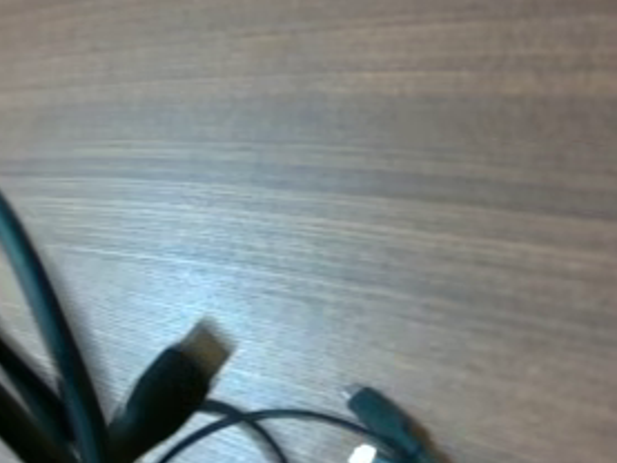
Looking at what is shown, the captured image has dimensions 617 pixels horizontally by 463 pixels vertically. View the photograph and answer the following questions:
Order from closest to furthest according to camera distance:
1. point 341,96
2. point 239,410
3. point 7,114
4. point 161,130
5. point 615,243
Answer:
1. point 615,243
2. point 239,410
3. point 341,96
4. point 161,130
5. point 7,114

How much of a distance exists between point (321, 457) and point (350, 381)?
32 mm

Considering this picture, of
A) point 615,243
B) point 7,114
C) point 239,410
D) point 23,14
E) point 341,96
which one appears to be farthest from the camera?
point 23,14

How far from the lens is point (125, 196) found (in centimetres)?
39.7

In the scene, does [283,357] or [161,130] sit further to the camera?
[161,130]

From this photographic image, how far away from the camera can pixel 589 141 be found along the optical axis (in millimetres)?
304

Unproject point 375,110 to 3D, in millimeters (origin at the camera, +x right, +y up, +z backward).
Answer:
(29, 57, -352)

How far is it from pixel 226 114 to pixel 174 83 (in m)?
0.049

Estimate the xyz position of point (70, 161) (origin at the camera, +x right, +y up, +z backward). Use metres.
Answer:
(-0.147, 0.044, -0.429)

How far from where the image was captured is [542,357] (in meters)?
0.276

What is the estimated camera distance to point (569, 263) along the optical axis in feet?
0.941

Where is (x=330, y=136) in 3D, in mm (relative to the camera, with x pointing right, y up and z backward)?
(9, 45, -356)

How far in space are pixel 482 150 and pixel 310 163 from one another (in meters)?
0.078

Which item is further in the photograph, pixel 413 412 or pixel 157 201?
pixel 157 201

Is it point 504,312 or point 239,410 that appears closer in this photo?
point 504,312

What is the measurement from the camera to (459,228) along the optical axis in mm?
310

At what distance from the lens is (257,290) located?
33.6 cm

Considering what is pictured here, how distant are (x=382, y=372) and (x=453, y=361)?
0.028 metres

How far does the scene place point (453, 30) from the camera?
0.353 metres

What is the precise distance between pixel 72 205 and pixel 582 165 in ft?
0.872

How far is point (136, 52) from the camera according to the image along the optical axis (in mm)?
444

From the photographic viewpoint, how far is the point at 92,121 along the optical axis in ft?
1.431
